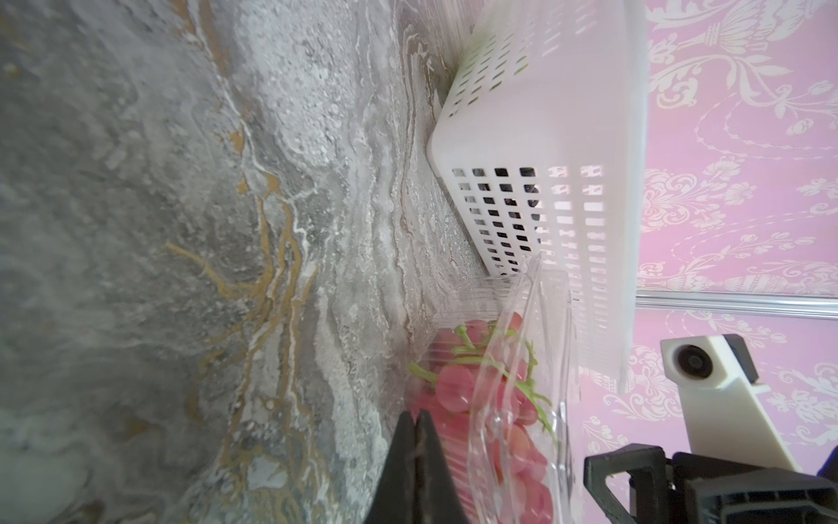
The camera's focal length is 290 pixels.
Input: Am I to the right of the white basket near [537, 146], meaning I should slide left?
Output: no
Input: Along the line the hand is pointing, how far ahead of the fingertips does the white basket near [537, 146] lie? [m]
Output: 0.078 metres
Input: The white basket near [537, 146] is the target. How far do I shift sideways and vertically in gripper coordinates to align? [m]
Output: right: 0.055 metres, up: 0.070 metres
